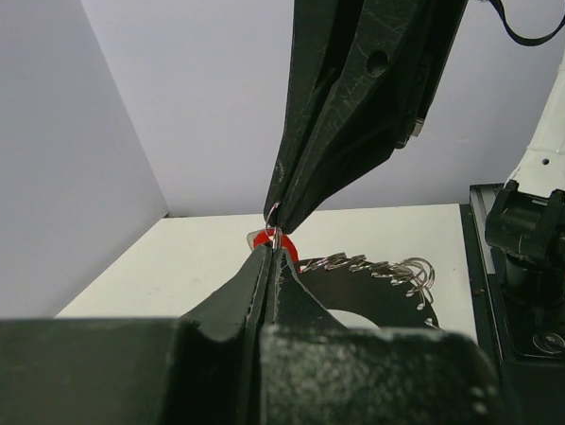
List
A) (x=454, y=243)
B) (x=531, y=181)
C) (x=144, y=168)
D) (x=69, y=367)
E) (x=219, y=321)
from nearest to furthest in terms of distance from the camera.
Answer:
(x=69, y=367) < (x=219, y=321) < (x=531, y=181) < (x=454, y=243) < (x=144, y=168)

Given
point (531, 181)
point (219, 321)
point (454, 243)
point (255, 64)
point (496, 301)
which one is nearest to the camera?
point (219, 321)

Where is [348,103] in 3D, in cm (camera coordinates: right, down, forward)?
(2.7, -4.5, 15.2)

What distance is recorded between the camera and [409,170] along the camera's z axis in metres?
0.745

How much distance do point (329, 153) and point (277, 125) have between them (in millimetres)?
648

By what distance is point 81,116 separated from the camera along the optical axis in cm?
77.1

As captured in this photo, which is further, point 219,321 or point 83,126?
point 83,126

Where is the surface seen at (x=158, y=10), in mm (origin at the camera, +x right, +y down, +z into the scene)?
(-249, -404, 741)

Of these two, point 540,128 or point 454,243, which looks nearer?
point 540,128

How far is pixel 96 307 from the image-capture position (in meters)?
0.682

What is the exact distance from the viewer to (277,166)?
16.8 cm

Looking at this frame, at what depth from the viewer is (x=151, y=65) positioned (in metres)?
0.808

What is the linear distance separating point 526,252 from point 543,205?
0.051 m

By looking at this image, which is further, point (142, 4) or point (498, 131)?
point (142, 4)

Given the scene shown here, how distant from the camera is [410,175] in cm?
74.9

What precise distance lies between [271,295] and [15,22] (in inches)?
31.73

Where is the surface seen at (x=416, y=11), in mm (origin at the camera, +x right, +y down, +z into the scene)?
(49, -73, 133)

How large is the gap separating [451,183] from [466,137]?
9.6 centimetres

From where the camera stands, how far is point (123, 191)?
2.857 ft

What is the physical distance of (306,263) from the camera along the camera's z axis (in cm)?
64.0

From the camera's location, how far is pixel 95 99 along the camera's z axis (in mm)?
804

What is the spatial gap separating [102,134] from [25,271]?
1.062 feet

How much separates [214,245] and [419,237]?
15.81 inches
